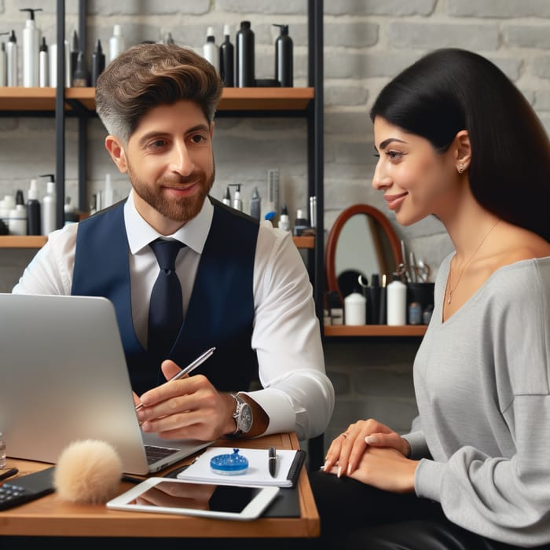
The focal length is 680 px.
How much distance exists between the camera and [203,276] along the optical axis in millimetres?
1545

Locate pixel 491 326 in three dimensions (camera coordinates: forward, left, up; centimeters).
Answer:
(103, -33, -8)

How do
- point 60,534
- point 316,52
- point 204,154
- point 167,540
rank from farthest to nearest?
1. point 316,52
2. point 204,154
3. point 167,540
4. point 60,534

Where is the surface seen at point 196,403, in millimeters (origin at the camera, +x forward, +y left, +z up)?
(1039, 120, -196)

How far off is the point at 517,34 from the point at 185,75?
1.63 metres

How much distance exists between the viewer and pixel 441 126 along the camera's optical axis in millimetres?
1173

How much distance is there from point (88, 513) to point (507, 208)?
805 mm

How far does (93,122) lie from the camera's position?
2.54m

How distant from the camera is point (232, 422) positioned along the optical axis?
43.3 inches

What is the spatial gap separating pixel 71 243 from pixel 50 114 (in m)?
1.12

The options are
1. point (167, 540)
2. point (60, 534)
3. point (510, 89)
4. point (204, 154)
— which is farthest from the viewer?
point (204, 154)

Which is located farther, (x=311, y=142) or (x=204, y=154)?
(x=311, y=142)

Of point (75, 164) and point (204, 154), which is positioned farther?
point (75, 164)

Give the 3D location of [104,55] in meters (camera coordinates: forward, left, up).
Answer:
(2.43, 0.61, 0.78)

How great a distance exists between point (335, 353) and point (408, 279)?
0.40 meters

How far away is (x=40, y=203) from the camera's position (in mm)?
2322

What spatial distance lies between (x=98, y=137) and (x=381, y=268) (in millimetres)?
1162

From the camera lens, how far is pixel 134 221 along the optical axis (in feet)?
5.17

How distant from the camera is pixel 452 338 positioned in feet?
3.60

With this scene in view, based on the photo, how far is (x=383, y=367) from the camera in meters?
2.60

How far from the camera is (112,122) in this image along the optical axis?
1.53 m

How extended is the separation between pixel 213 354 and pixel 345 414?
1.16 m

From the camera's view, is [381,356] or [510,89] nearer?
[510,89]
